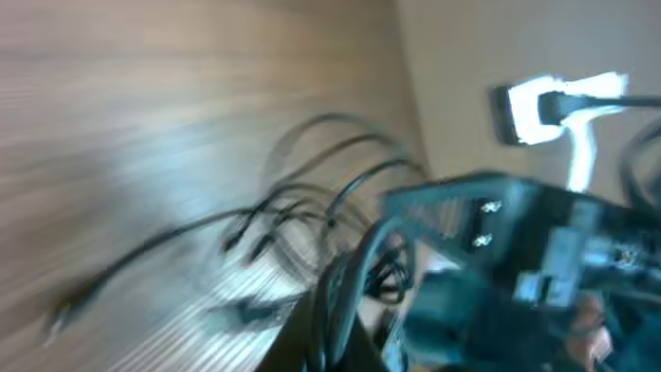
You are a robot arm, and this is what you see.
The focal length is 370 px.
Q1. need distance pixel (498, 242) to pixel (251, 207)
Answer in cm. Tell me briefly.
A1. The real-world distance between pixel (498, 242) and pixel (251, 207) is approximately 21.2 cm.

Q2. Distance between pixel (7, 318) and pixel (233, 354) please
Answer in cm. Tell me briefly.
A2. From pixel (7, 318) to pixel (233, 354) it is 16.5 cm.

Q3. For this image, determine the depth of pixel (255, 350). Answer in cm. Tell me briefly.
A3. In this image, the depth of pixel (255, 350) is roughly 32.9 cm.

